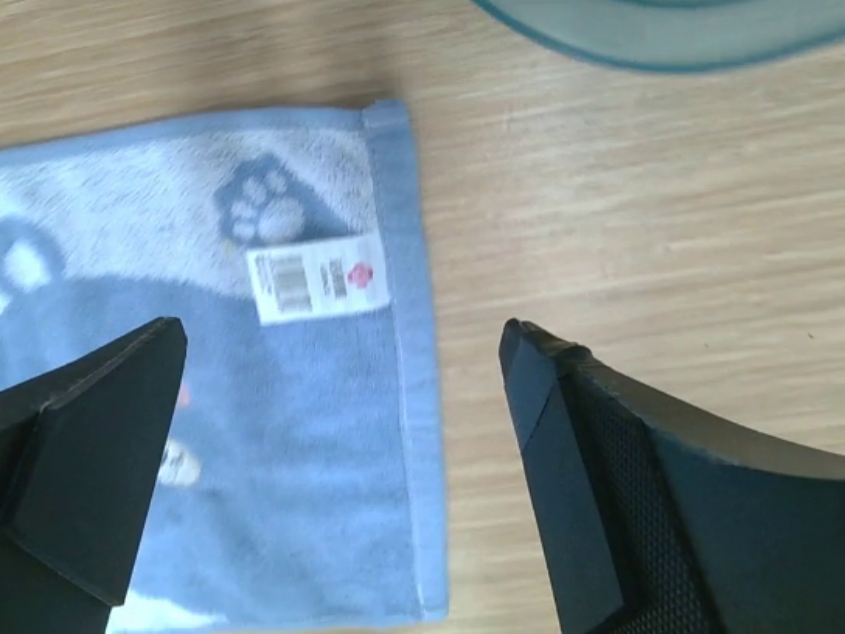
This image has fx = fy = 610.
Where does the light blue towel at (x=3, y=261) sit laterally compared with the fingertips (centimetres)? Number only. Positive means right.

-13.4

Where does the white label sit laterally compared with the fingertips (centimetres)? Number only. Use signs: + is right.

-0.7

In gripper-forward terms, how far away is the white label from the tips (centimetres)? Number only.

6.4

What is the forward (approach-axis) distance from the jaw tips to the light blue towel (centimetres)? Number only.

7.0

